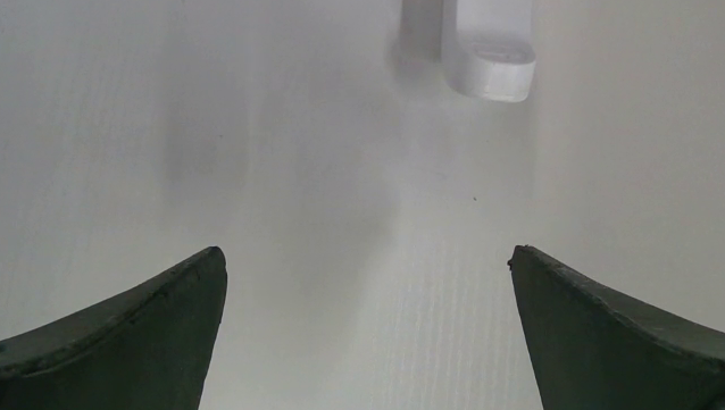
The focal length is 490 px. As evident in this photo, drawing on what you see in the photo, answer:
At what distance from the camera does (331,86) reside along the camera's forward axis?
192 mm

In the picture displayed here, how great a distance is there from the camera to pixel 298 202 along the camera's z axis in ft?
0.617

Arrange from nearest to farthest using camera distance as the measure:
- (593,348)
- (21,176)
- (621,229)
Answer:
(593,348) → (21,176) → (621,229)

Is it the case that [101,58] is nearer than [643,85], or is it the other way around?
[101,58]

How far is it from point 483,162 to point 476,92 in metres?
0.036

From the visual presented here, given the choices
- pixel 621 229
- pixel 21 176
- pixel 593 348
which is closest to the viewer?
pixel 593 348

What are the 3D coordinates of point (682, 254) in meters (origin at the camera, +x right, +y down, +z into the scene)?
(0.135, 0.021, 0.202)

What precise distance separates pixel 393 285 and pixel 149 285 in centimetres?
9.9

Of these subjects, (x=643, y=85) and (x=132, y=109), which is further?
(x=643, y=85)

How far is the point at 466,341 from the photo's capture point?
0.191 meters

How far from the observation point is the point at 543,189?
0.198 metres

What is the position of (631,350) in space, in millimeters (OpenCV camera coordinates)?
(45, 24, 81)

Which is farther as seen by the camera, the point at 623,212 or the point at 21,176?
the point at 623,212

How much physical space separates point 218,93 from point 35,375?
138 mm

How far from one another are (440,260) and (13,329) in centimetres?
15.8

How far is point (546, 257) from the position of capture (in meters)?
0.129

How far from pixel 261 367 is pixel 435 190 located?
0.095 metres

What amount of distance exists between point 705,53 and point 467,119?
0.113 m

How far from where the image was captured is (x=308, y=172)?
0.189m

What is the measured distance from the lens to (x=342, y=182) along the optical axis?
0.190 m

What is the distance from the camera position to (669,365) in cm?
7.0

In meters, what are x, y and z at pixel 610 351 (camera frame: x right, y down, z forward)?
(0.045, 0.027, 0.088)

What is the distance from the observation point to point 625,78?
8.03 inches
